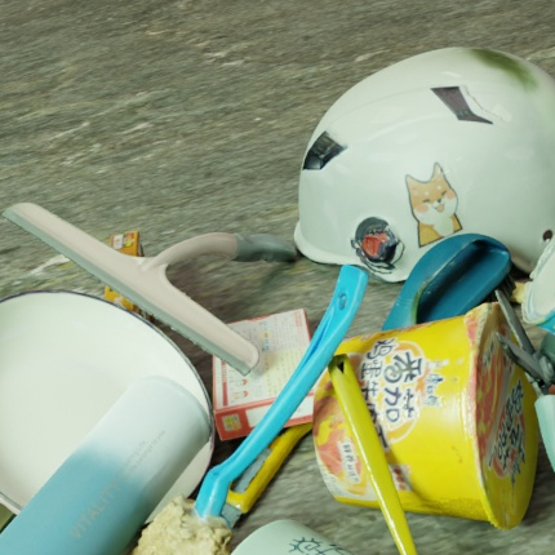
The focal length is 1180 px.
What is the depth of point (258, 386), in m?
0.870
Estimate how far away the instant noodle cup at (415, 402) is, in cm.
73.8
